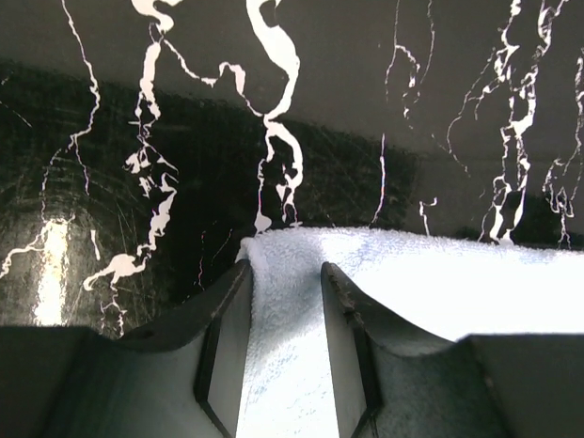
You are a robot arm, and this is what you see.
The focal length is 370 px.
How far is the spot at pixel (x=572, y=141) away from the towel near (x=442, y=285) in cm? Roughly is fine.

12 cm

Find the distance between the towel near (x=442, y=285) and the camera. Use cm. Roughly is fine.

18 cm

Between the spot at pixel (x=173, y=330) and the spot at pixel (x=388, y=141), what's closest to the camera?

the spot at pixel (x=173, y=330)

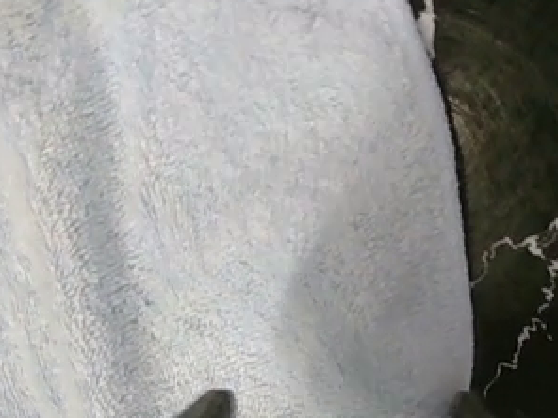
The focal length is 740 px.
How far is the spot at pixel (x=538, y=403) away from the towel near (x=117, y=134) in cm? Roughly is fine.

12 cm

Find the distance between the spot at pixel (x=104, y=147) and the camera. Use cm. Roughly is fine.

20 cm

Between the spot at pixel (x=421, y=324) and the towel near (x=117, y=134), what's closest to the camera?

the spot at pixel (x=421, y=324)

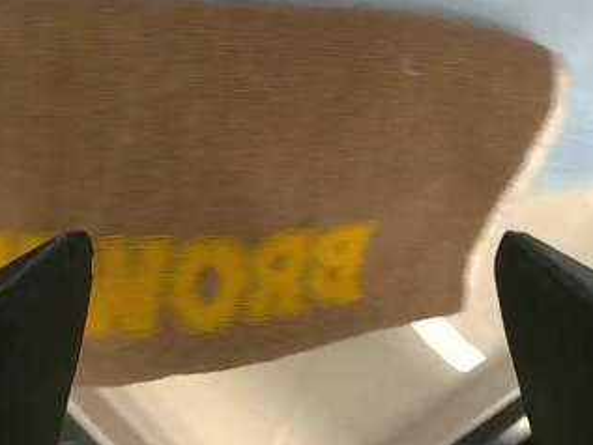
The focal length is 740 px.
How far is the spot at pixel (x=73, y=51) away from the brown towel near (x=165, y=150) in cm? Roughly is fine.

4 cm

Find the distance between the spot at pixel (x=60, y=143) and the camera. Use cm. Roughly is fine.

23 cm

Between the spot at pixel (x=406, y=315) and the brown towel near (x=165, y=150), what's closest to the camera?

the brown towel near (x=165, y=150)

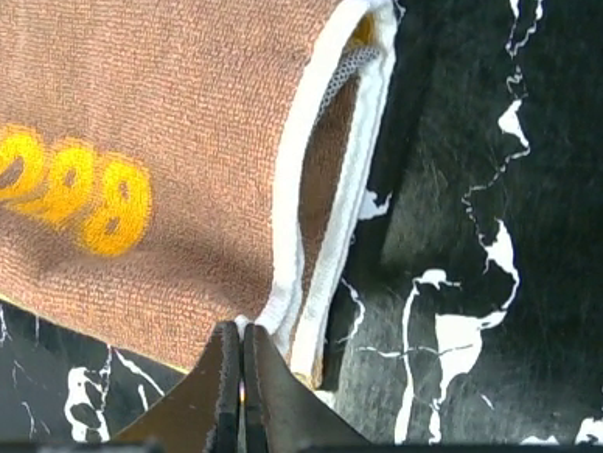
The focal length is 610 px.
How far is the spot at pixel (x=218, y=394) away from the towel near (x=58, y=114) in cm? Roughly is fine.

13 cm

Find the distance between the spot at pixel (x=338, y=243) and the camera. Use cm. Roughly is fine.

18 cm

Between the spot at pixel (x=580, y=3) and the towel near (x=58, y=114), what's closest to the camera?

the spot at pixel (x=580, y=3)

